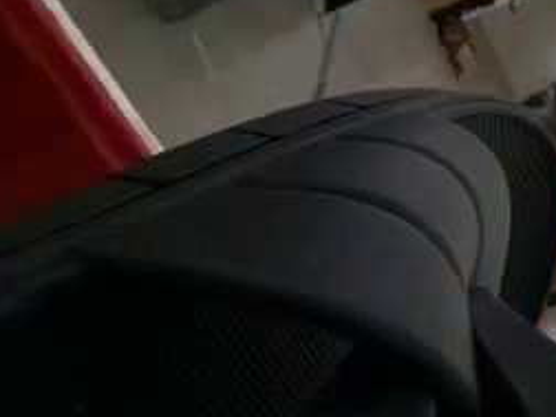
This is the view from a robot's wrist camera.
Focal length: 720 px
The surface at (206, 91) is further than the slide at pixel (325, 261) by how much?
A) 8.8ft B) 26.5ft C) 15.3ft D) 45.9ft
A
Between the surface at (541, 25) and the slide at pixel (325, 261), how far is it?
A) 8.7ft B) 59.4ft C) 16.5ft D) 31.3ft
C
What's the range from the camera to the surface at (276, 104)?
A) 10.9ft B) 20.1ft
A
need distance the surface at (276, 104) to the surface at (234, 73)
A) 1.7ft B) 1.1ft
B
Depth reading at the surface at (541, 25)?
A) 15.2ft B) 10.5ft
A
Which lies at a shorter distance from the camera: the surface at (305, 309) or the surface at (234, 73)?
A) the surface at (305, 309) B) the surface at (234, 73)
A
